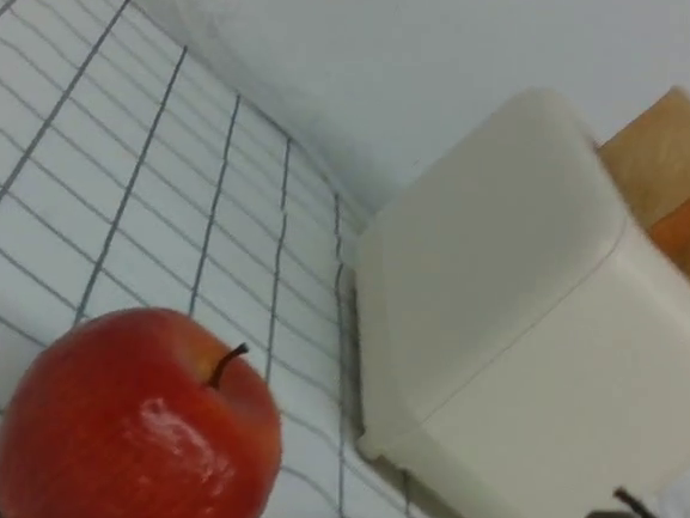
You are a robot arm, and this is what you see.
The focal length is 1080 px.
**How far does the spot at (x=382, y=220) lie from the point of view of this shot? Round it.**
64 cm.

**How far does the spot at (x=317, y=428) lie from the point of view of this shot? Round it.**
52 cm.

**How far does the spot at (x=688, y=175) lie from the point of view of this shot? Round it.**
51 cm.

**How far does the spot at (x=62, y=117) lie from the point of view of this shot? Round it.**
53 cm.

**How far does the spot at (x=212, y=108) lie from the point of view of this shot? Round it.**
73 cm.

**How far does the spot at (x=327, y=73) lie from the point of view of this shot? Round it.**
78 cm.

